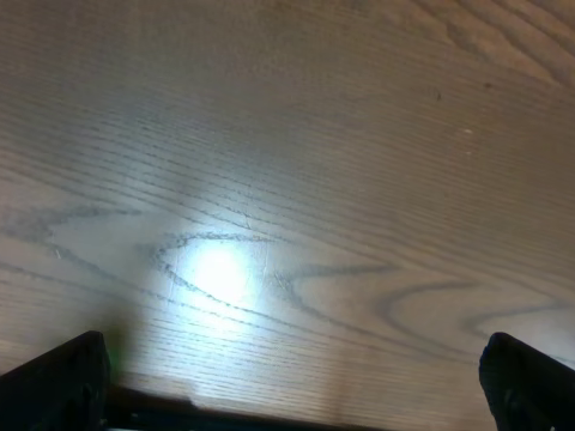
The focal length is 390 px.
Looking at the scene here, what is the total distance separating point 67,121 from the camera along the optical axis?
273 millimetres

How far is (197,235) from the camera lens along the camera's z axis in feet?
1.04

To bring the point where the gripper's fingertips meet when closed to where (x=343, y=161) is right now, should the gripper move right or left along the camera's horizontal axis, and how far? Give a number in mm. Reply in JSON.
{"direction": "right", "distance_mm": 43}

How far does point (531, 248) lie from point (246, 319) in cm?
26.9

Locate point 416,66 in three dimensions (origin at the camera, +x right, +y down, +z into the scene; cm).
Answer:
(9.3, -10.8, 28.0)

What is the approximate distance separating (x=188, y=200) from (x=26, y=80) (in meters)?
0.13

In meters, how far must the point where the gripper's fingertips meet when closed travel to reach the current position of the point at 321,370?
0.32

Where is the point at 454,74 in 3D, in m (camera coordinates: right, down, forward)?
(0.123, -0.104, 0.284)

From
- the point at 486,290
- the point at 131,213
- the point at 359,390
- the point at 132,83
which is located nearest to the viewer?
the point at 132,83

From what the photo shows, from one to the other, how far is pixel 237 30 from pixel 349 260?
0.20m

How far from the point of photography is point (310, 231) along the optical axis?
32.5cm

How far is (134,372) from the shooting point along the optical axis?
1.199 feet

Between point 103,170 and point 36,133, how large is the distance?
1.96 inches

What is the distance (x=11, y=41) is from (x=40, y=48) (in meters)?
0.02

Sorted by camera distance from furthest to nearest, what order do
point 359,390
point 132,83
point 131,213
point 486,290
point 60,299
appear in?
point 359,390 > point 486,290 > point 60,299 > point 131,213 > point 132,83

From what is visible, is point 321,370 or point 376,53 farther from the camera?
point 321,370

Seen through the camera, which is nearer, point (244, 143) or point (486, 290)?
point (244, 143)

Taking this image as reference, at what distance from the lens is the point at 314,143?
0.30 meters

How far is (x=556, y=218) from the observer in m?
0.34

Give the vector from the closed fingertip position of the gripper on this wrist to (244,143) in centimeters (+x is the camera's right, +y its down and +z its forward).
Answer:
(-3.2, -8.8, 19.6)

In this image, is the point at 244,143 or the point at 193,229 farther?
the point at 193,229

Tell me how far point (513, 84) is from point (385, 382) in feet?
0.99

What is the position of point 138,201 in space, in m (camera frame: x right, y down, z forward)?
(-0.115, -0.011, 0.301)

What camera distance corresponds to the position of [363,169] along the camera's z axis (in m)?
0.31

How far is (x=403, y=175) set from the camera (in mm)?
312

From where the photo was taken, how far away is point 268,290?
1.128 ft

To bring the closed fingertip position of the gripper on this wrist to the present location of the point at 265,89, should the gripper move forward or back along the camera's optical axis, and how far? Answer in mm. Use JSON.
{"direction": "forward", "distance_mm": 182}
